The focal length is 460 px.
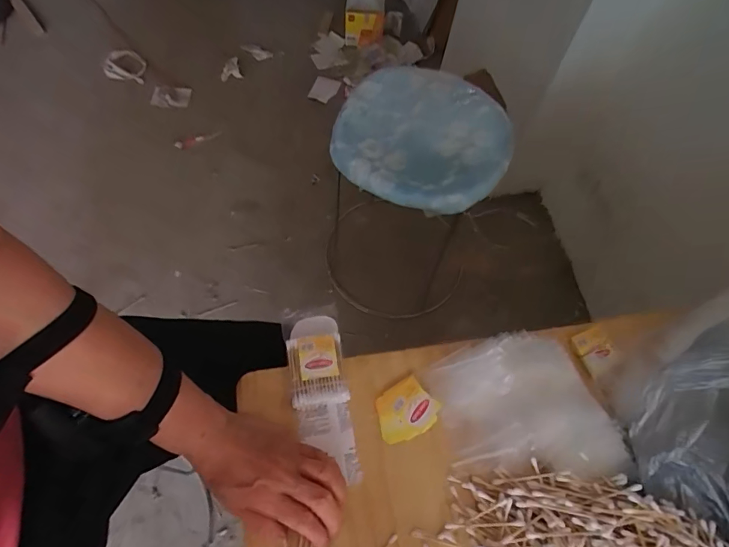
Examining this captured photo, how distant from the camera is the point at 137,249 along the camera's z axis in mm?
1068

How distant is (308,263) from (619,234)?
30.74 inches

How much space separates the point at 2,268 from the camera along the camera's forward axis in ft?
0.834

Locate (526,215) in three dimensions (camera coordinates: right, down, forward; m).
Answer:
(0.397, -0.143, 1.121)

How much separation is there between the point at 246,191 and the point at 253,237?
0.145 meters

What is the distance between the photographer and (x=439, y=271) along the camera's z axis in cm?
111.5

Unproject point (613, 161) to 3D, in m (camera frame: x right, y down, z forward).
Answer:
(0.557, -0.250, 1.023)

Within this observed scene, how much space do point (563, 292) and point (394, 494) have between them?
784mm

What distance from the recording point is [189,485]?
2.757 feet

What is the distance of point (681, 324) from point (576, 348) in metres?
0.107

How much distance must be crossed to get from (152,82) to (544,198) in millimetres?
1131

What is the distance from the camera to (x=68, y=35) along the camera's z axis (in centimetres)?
137.6

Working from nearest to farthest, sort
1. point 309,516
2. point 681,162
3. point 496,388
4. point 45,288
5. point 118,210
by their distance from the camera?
point 45,288 < point 309,516 < point 496,388 < point 681,162 < point 118,210

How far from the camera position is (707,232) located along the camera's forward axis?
3.520ft

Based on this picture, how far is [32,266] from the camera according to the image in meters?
0.268

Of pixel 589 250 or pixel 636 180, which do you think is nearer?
pixel 636 180

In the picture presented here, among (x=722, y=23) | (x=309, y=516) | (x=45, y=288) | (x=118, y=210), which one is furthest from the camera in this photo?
(x=118, y=210)

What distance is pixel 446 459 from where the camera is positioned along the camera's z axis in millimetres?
446

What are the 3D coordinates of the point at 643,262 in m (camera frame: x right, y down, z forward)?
(0.712, -0.027, 1.163)

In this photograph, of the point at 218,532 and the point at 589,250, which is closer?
the point at 218,532

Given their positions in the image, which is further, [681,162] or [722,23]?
[681,162]

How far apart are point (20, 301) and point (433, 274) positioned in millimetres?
934

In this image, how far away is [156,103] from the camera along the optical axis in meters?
1.295
